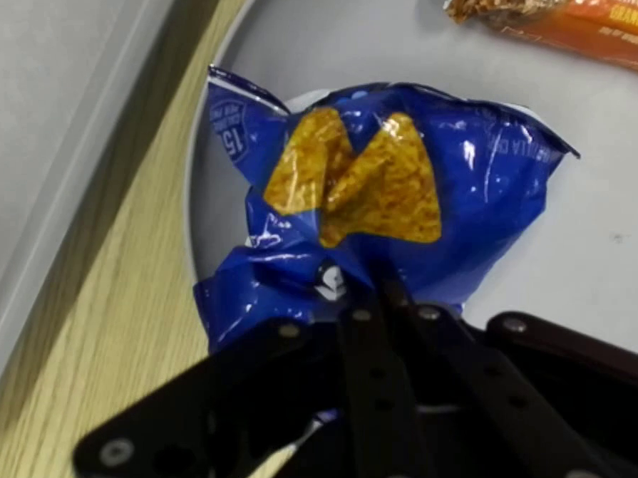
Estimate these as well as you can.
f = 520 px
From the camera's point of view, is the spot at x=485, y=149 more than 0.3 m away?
Nope.
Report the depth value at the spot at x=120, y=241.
0.206 m.
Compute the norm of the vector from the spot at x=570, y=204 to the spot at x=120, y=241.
0.183 m.
